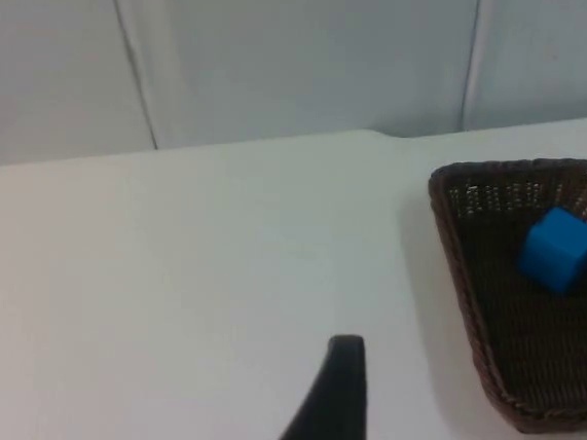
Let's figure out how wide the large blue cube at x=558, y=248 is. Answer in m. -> 0.060 m
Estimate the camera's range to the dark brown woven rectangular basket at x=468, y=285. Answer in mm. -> 537 mm
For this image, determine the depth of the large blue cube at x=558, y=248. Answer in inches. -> 22.5 in
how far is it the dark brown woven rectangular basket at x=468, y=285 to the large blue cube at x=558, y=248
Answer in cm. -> 9.9 cm
